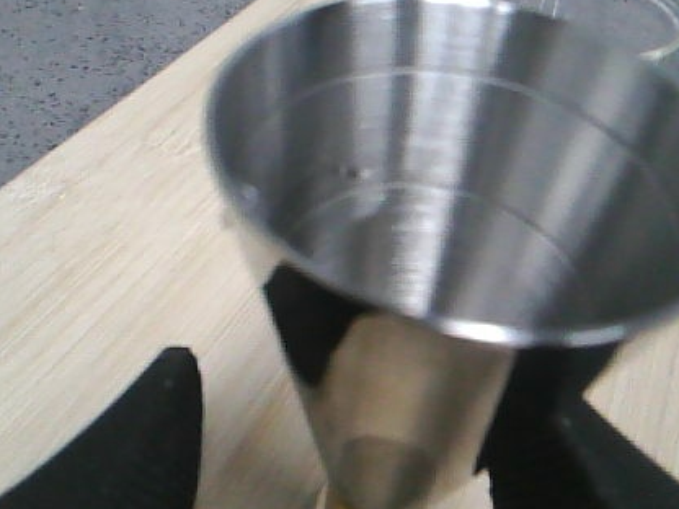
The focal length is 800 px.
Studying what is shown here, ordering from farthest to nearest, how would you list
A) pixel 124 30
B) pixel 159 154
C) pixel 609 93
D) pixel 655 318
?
pixel 124 30, pixel 159 154, pixel 609 93, pixel 655 318

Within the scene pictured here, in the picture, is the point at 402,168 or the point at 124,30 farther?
the point at 124,30

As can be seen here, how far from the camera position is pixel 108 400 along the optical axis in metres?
0.176

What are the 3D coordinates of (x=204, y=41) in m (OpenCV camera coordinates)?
(-0.047, -0.074, 0.274)

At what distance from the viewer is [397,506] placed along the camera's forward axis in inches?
3.98

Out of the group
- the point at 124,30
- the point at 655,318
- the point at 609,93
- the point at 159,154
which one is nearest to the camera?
the point at 655,318

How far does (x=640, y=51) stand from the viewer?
13.56 inches

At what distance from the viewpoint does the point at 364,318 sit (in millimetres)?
65

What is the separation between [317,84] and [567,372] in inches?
1.56

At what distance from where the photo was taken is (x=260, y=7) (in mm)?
296

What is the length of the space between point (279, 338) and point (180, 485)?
0.031 meters

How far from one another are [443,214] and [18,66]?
9.22 inches

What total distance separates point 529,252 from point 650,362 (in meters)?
0.112

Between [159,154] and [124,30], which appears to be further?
[124,30]

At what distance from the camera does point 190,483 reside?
0.109m

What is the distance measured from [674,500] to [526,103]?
0.044 m

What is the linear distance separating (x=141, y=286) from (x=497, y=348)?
0.485ft

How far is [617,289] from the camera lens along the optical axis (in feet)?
0.295

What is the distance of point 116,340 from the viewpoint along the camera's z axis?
0.187 m

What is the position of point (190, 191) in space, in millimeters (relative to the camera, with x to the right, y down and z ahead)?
(-41, -17, 223)

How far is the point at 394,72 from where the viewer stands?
91 mm

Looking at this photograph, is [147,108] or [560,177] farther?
[147,108]

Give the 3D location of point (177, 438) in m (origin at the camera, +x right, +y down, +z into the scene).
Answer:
(-0.019, 0.022, 0.099)
